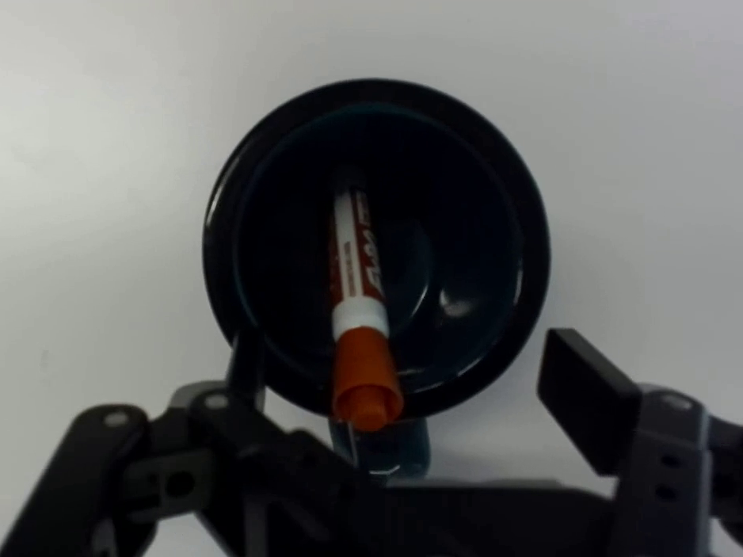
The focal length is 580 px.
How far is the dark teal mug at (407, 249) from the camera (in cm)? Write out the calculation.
True size ≈ 10.2 cm
Opposite edges: (203, 238), (549, 258)
Size in pixels = √((549 - 203)² + (258 - 238)²) = 347 px
Depth = focal length · true size / size in pixels = 580 · 10.2 / 347 = 17.0 cm
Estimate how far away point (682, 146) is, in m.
0.271
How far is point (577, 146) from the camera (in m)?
0.267
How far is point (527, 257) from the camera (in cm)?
17.3
